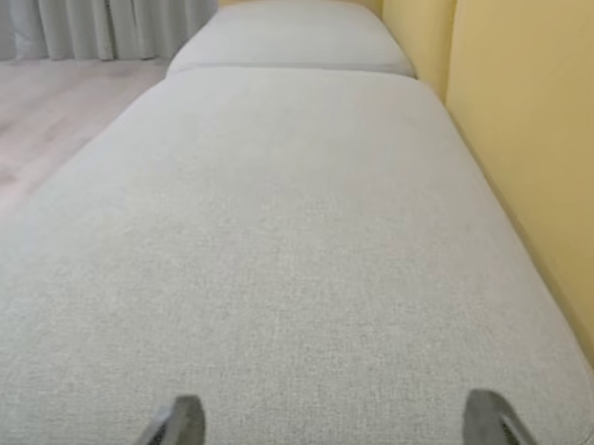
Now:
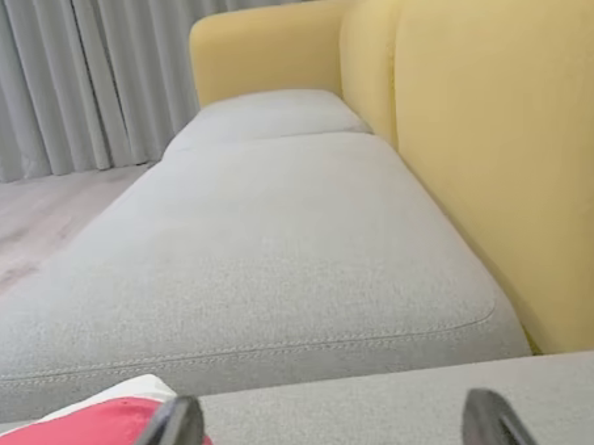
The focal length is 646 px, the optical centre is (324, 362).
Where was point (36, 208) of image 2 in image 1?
[24, 98]
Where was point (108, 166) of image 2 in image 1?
[111, 56]
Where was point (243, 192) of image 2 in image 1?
[259, 157]
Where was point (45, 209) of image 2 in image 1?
[34, 101]
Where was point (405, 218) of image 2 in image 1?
[469, 236]
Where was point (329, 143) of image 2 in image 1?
[370, 89]
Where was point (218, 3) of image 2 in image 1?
out of view
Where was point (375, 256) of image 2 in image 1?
[433, 309]
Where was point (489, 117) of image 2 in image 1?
out of view
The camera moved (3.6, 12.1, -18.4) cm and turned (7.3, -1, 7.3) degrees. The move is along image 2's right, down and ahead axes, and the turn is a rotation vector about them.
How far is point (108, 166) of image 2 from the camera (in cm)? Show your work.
In image 1: (111, 56)
Lens distortion: small
Without the rotation = (111, 56) rotated by (-7.3, 1, -7.3) degrees = (103, 179)
Disparity in y = 179 - 166 = 13 px
Pixels from centre = 179 - 362 = -183 px
Depth = (focal length × move down - pixels from centre × move ahead) / disparity = (646 × 12.1 - (-183) × (-18.4)) / 13 = (7816.6 - 3367.2) / 13 = 4449.4 / 13 = 342.3 cm
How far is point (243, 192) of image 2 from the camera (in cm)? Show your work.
In image 1: (259, 157)
Lens distortion: small
Without the rotation = (259, 157) rotated by (-7.3, 1, -7.3) degrees = (253, 253)
Disparity in y = 253 - 192 = 61 px
Pixels from centre = 253 - 362 = -109 px
Depth = (focal length × move down - pixels from centre × move ahead) / disparity = (646 × 12.1 - (-109) × (-18.4)) / 61 = (7816.6 - 2005.6) / 61 = 5811 / 61 = 95.3 cm
